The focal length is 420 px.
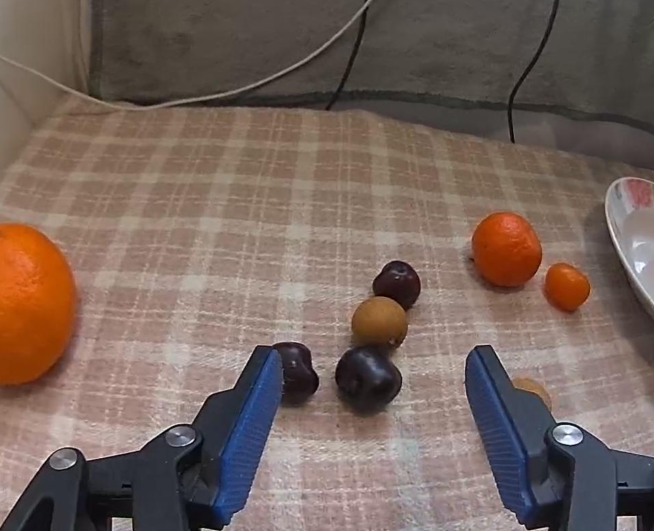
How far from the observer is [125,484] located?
0.068m

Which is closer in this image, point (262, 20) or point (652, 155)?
point (262, 20)

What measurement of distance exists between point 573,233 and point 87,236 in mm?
312

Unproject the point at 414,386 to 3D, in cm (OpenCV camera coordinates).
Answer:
(3.8, 5.4, 17.9)

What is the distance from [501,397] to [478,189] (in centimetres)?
21.2

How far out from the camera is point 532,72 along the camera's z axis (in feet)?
0.963

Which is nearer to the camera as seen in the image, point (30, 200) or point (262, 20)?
point (30, 200)

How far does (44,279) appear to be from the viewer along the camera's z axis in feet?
0.468

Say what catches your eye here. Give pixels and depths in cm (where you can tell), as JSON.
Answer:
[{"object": "brown fruit", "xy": [533, 389]}, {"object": "checked tabletop", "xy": [177, 176], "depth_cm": 24.3}, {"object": "large orange", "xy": [5, 303]}, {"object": "dark plum", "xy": [368, 379], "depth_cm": 16.0}]

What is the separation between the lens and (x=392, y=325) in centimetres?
17.7

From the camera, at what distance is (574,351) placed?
0.648ft

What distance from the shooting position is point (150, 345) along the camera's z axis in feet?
0.569

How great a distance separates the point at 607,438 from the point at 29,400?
0.274 metres

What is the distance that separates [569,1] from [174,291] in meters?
0.345

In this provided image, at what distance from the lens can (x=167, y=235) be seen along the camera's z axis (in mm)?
213

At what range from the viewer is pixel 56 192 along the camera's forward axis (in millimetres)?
220

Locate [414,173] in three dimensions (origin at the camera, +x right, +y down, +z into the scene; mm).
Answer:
(59, -63, 274)

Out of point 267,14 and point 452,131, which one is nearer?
point 267,14
